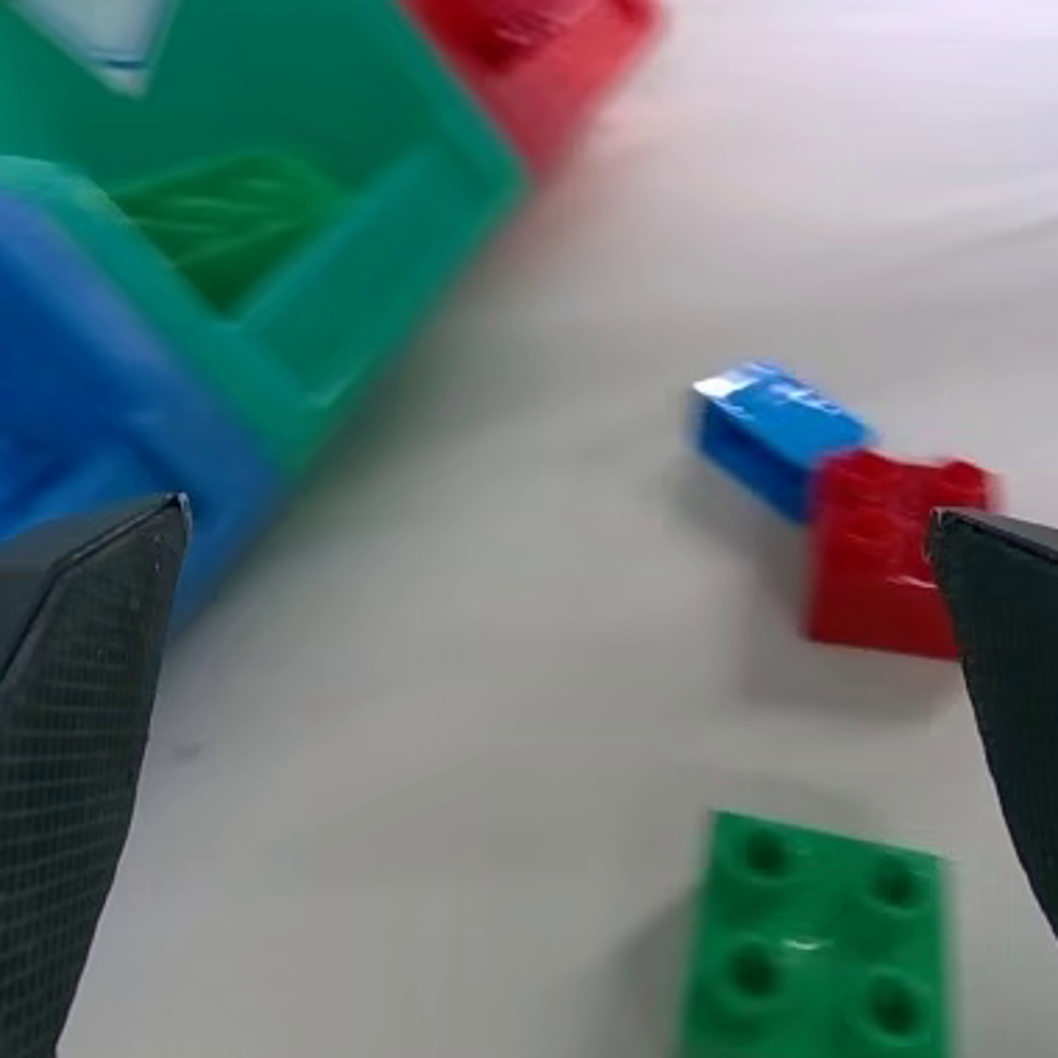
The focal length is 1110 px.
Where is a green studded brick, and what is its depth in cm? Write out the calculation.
Pixel: (819, 967)
Opposite edges: (689, 959), (950, 999)
Size in pixels = sqrt((950 - 689)^2 + (999 - 959)^2) = 264 px
Real size: about 3.1 cm
Depth = focal length * real size / size in pixels = 1110 * 3.1 / 264 = 13.0 cm
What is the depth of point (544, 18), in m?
0.32
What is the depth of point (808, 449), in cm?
22.0
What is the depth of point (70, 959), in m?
0.07
